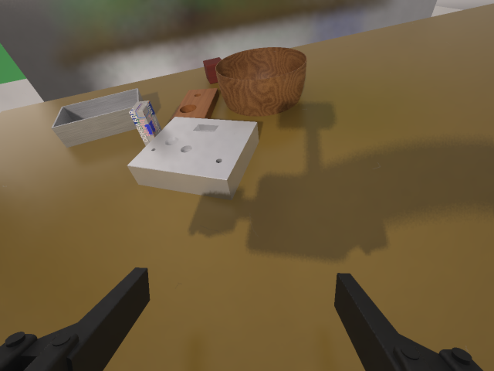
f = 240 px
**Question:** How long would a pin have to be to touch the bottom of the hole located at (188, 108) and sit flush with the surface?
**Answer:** About 10 millimeters

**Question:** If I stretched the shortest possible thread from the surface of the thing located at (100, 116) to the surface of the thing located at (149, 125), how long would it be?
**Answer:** About 53 millimeters

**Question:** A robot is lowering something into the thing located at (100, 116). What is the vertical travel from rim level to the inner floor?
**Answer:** About 30 millimeters

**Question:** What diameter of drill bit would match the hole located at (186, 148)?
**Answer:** About 12 millimeters

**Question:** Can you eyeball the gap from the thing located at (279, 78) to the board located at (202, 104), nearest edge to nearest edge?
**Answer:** About 12 millimeters

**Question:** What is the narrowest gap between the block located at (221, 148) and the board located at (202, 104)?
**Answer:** About 19 millimeters

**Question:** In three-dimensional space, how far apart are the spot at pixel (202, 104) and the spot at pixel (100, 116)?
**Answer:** About 141 millimeters

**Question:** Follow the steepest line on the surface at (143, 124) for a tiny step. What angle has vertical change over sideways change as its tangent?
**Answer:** About 90°

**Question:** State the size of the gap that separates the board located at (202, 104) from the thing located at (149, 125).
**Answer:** About 32 millimeters

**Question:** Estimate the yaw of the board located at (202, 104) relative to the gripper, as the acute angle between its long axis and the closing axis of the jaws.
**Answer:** About 86°

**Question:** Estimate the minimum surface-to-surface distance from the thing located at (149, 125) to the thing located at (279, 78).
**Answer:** About 102 millimeters

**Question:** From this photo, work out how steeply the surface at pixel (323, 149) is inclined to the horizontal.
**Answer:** About 0°

